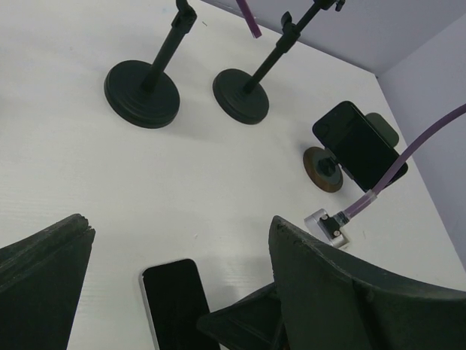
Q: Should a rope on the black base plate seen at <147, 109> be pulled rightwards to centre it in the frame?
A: yes
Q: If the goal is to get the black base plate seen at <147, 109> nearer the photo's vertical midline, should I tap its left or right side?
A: left
